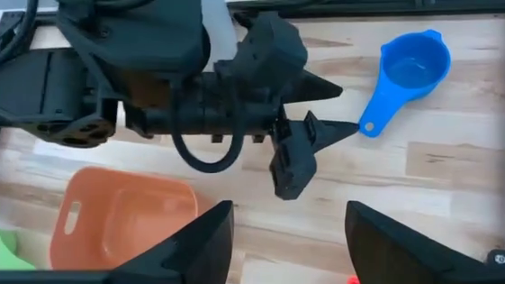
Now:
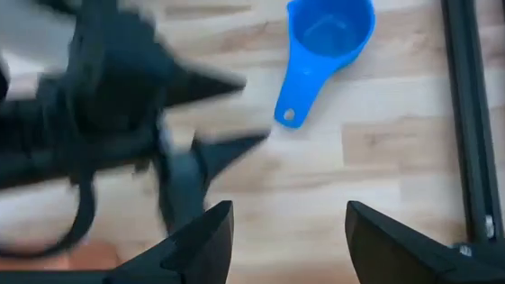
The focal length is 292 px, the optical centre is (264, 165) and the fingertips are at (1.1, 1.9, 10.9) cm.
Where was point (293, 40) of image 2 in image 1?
[381, 71]
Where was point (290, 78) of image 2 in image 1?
[375, 99]
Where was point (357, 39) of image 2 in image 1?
[433, 77]
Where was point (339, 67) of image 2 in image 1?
[415, 97]
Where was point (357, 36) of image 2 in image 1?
[434, 75]
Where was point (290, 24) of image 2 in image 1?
[381, 60]
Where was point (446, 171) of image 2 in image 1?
[495, 194]
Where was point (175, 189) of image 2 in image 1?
[293, 144]
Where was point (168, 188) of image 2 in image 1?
[287, 142]
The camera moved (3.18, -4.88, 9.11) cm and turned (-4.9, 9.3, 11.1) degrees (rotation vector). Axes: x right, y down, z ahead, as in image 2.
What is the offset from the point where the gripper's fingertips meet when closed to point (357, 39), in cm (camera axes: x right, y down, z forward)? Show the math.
Same point in image 1: (433, 77)
Lens distortion: small
Corrected for the turn = (433, 77) rotated by (4.9, -9.3, -11.1) degrees = (358, 31)
Disparity in y = 31 − 39 = -8 px, too small to triangulate
Depth ≈ 27.0 cm
Right of the camera = (x − centre x) × depth ÷ focal length = (357 − 264) × 27.0 ÷ 292 = 8.6 cm
Down from the camera = (y − centre y) × depth ÷ focal length = (39 − 165) × 27.0 ÷ 292 = -11.7 cm
Offset = (right, down, depth) − fingertips = (8.6, -11.7, 27.0) − (1.1, 1.9, 10.9) = (7.5, -13.6, 16.1) cm
Would closing now pinch that exact spot? no
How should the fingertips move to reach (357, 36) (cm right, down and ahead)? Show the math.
Same point in image 1: (434, 75)
Lens distortion: small
Corrected for the turn = (434, 75) rotated by (4.9, -9.3, -11.1) degrees = (359, 29)
Disparity in y = 29 − 36 = -7 px, too small to triangulate
Depth ≈ 27.0 cm
Right of the camera = (x − centre x) × depth ÷ focal length = (357 − 264) × 27.0 ÷ 292 = 8.6 cm
Down from the camera = (y − centre y) × depth ÷ focal length = (36 − 165) × 27.0 ÷ 292 = -11.9 cm
Offset = (right, down, depth) − fingertips = (8.6, -11.9, 27.0) − (1.1, 1.9, 10.9) = (7.5, -13.8, 16.1) cm
Would closing now pinch that exact spot? no
